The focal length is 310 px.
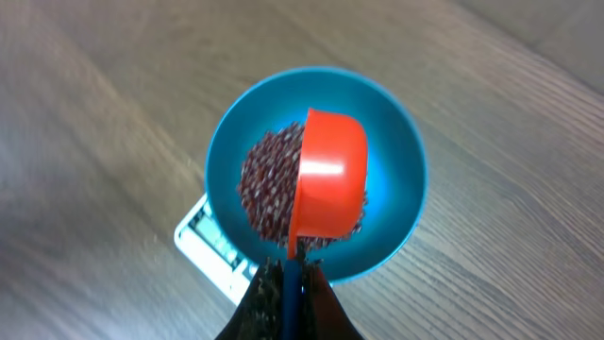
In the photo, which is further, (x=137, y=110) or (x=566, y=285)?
(x=137, y=110)

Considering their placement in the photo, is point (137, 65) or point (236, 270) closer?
point (236, 270)

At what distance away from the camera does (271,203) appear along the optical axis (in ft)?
0.886

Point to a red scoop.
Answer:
(330, 175)

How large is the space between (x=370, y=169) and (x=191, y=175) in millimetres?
194

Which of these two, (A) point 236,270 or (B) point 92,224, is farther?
(B) point 92,224

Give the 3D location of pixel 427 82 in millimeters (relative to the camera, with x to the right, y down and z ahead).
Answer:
(149, -101, 357)

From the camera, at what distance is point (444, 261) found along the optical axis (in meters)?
0.307

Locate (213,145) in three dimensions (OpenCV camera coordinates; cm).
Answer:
(-6.7, -1.8, 24.0)

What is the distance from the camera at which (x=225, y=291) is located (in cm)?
29.4

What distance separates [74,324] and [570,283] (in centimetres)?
49.4

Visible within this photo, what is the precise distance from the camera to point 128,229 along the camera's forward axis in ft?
1.073

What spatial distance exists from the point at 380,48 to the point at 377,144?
15.5 cm

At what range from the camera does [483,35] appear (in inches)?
14.57

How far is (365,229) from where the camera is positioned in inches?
10.73

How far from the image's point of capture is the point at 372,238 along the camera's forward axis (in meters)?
0.259

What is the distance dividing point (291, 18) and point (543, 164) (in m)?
0.336

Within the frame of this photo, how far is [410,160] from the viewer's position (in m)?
0.243
